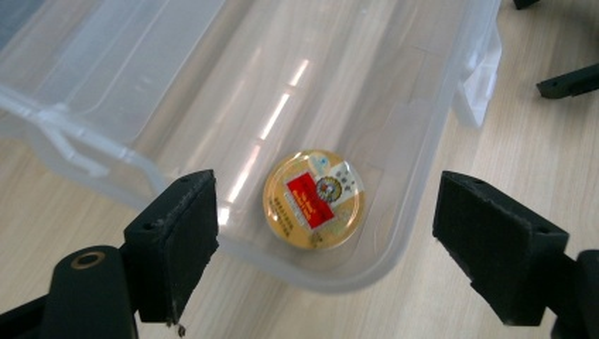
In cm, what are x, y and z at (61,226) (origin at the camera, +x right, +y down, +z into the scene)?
(-18.6, 4.4, 23.7)

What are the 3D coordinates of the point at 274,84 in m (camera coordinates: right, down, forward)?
(-0.022, -0.076, 0.270)

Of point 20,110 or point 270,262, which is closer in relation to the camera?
point 270,262

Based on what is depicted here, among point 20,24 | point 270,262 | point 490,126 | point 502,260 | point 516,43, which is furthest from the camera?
point 20,24

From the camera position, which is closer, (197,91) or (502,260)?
(502,260)

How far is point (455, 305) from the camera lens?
0.210 m

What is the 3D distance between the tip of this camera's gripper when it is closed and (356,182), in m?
0.106

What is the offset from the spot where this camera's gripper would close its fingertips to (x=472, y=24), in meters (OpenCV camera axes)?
(0.080, -0.083, 0.044)

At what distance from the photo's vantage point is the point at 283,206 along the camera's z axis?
0.699ft

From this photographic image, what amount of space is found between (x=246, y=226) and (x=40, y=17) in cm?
29.7

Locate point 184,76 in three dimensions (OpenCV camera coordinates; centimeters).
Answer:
(-10.4, -8.4, 27.5)

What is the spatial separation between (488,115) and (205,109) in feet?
0.786

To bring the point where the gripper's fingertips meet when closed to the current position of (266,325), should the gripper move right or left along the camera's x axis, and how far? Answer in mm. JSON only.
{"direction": "left", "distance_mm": 33}

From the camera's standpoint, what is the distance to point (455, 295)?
0.212m

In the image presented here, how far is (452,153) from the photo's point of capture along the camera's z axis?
246 mm

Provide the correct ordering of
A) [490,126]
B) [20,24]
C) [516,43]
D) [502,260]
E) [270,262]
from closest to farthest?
1. [502,260]
2. [270,262]
3. [490,126]
4. [516,43]
5. [20,24]

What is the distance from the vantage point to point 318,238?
0.208 m

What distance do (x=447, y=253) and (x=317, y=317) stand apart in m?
0.104

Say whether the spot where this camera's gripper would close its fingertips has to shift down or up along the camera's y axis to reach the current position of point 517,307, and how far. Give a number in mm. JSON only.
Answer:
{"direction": "down", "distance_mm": 23}

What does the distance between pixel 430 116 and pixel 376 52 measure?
76 mm

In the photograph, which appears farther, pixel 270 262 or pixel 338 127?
pixel 338 127

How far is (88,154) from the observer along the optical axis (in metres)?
0.255

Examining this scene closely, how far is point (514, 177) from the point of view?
23.8 cm

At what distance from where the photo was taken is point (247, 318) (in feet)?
0.695

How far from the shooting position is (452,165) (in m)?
0.243

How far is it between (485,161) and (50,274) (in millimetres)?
344

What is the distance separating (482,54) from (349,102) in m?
0.118
